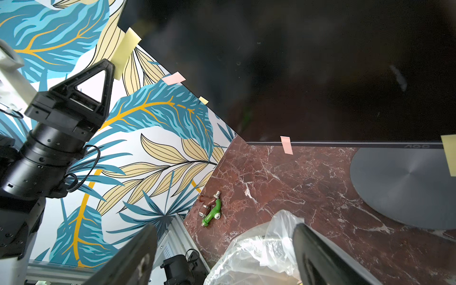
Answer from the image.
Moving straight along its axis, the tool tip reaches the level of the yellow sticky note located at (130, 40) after 22.5 centimeters.
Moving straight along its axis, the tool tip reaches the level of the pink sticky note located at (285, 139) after 25.5 centimeters.
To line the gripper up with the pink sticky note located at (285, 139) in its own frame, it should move 13.3 centimeters to the right and 6.7 centimeters down.
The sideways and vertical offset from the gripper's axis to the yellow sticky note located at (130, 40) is 14.9 centimeters to the left and 10.6 centimeters up.
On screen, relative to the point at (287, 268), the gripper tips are higher.
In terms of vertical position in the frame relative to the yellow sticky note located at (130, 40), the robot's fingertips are further down.
